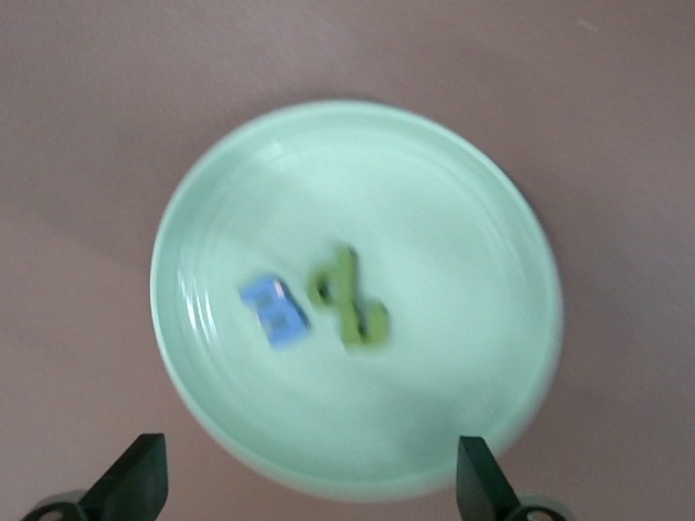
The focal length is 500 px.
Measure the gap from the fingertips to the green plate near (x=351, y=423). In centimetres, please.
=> Close to 11.2 centimeters.
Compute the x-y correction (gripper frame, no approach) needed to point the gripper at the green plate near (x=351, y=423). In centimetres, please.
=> Move 1.5 centimeters right and 2.9 centimeters down.
